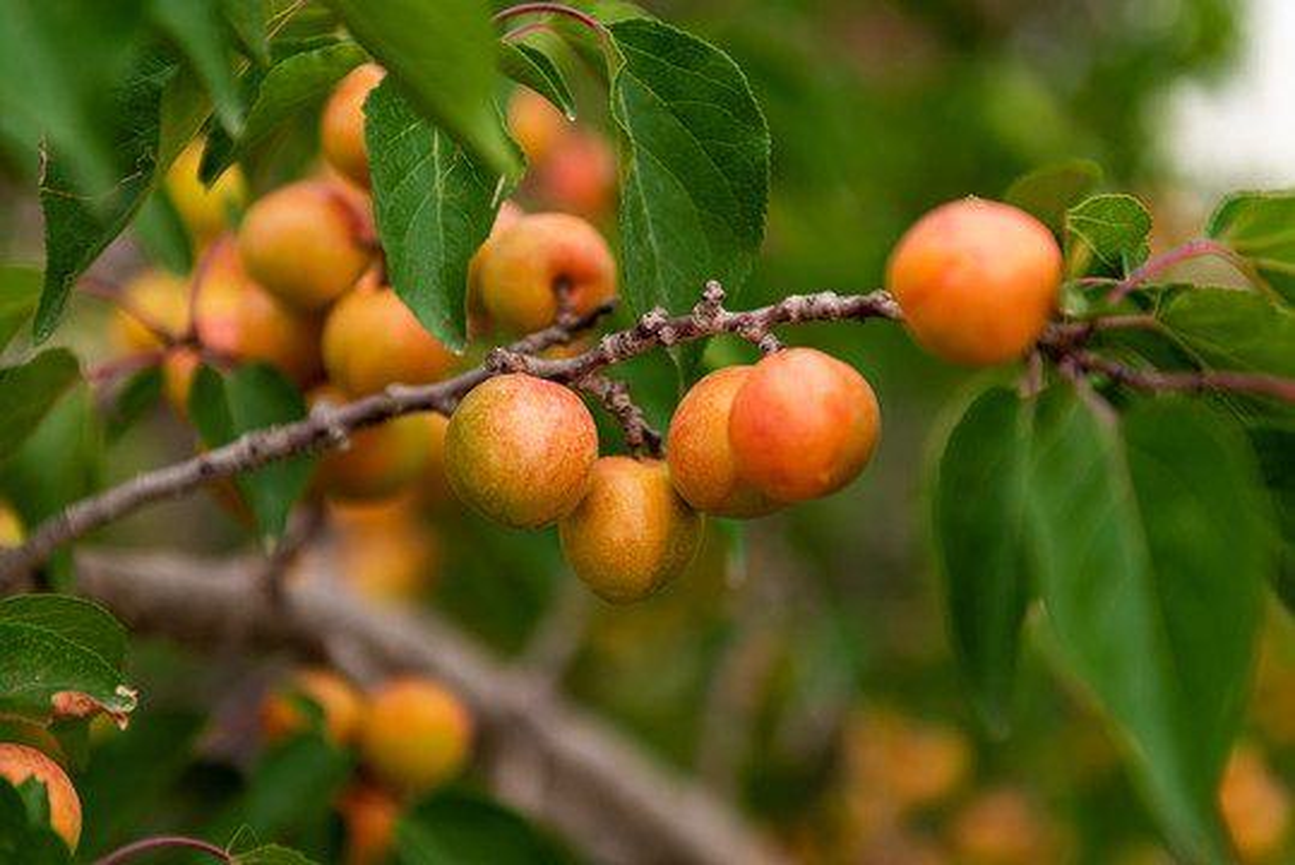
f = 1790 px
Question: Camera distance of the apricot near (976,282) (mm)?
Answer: 373

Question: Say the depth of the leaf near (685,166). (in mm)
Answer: 449

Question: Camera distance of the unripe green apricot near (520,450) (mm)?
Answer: 415

